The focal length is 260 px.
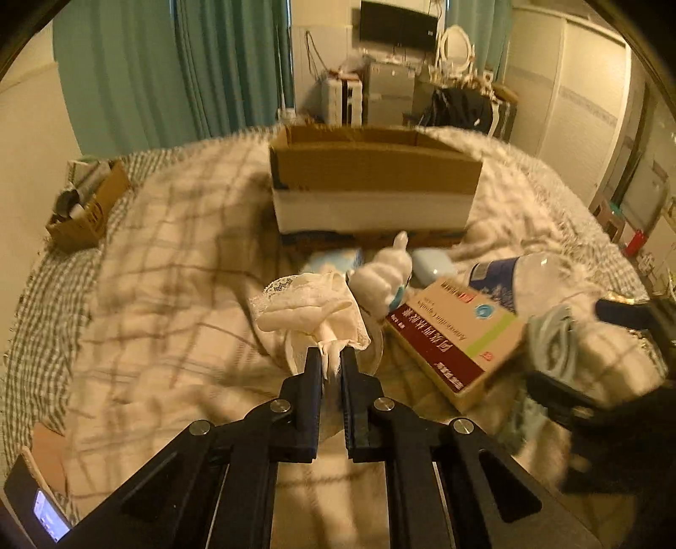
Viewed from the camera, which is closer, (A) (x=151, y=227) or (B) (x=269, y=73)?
(A) (x=151, y=227)

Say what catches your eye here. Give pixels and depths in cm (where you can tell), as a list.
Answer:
- white plush toy (382, 277): 20.9 cm
- pale blue case (435, 268): 25.0 cm
- clear round dish (296, 355)
- clear plastic bottle (528, 283)
- white lace cloth (313, 306)
- open cardboard box (372, 186): 22.4 cm

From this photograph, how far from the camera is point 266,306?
0.13 metres

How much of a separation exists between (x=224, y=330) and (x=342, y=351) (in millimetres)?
153

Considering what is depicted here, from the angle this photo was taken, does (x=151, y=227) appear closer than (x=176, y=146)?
Yes

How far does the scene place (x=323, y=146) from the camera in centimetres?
20.0

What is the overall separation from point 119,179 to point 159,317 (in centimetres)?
48.0

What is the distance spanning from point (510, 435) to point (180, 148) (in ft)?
2.65

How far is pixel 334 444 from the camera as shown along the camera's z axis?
134 millimetres

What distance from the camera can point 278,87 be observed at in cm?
174.3

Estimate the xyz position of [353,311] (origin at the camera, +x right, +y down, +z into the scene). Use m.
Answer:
(0.013, 0.011, 0.130)

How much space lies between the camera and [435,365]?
0.16 metres

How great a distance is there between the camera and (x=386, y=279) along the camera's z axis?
0.21 metres

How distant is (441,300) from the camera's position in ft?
0.66

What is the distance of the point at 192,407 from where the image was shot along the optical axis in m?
0.15

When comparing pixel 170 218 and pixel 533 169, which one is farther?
pixel 533 169

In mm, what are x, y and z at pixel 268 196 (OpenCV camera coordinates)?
(-80, -125, 329)

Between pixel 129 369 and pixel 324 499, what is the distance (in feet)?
0.67
